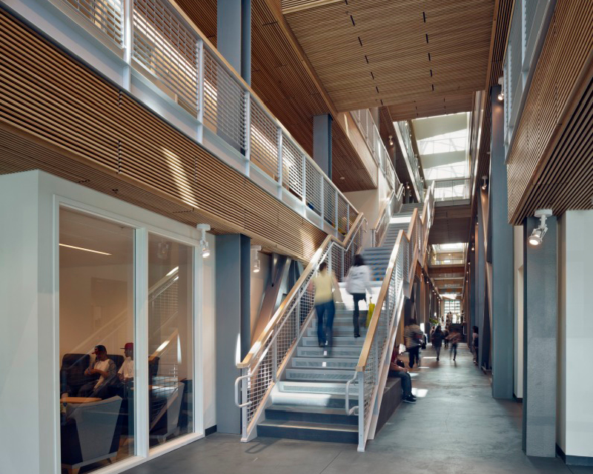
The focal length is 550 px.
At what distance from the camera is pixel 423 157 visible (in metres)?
39.4

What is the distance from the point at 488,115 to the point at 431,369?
7.99 m

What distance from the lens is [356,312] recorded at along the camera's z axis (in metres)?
9.51

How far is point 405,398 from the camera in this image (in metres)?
10.3

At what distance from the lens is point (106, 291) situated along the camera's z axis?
5.89m

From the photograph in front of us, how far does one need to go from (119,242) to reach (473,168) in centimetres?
1831

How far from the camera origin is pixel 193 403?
7.36 meters

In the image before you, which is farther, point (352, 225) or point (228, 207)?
point (352, 225)

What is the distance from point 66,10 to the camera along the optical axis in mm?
4172

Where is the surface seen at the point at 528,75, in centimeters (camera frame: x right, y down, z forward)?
(201, -140, 480)

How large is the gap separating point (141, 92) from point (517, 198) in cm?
413

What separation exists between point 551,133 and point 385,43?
671 cm

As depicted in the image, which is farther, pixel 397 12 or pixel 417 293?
pixel 417 293

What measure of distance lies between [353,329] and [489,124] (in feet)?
19.8

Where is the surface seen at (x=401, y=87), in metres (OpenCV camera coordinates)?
(2.25, -3.23, 11.87)

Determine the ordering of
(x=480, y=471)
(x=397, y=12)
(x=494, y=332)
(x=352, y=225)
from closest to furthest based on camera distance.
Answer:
(x=480, y=471) < (x=397, y=12) < (x=494, y=332) < (x=352, y=225)

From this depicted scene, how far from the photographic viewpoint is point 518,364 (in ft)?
33.9

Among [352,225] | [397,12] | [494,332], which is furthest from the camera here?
[352,225]

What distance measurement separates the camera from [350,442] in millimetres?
7059

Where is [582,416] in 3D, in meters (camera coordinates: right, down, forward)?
(3.22, 2.03, 6.23)

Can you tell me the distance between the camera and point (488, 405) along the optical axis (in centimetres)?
990

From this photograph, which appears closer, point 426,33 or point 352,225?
point 426,33

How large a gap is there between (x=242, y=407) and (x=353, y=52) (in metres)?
6.78
